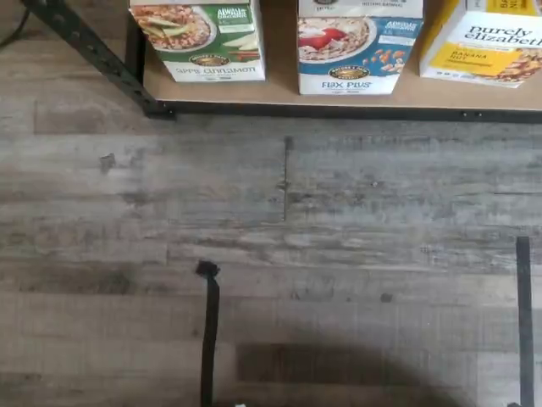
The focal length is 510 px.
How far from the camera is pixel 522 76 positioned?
2.136 feet

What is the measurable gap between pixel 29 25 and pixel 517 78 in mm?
745

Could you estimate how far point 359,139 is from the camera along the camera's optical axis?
78.1cm

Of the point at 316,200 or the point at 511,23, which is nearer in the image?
the point at 511,23

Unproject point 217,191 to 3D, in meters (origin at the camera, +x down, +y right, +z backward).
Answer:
(-0.033, -0.095, -0.788)

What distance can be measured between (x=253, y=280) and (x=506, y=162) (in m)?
0.42

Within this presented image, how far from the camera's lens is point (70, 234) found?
0.80 m

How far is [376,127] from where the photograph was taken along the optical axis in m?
0.78

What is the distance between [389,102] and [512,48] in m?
0.17

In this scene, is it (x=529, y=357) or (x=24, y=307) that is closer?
(x=529, y=357)

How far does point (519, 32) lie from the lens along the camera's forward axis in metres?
0.54

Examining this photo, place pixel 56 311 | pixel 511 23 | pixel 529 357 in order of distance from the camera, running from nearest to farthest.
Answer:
pixel 511 23 < pixel 529 357 < pixel 56 311

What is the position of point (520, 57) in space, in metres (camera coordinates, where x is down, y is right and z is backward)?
(-0.179, 0.279, -0.593)

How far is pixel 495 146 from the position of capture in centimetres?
76.7

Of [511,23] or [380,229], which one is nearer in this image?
[511,23]

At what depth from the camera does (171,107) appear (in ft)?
2.48

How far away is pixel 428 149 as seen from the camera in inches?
30.43

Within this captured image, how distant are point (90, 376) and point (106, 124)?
390mm

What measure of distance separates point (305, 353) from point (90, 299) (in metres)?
0.34

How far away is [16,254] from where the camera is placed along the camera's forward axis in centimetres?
80.5

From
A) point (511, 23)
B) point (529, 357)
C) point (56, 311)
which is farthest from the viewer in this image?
point (56, 311)

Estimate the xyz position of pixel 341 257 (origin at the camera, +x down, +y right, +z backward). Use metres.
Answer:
(0.067, 0.096, -0.768)

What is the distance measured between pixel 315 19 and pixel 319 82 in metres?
0.15
